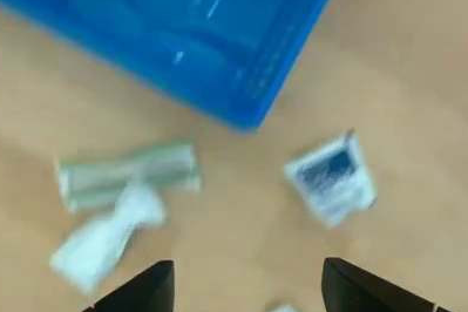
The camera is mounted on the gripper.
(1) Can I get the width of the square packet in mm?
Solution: roughly 44 mm
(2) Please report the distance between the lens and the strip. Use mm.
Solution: roughly 243 mm
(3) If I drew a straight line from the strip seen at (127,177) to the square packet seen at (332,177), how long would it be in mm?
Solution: roughly 130 mm
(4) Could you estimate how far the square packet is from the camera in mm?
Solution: roughly 241 mm
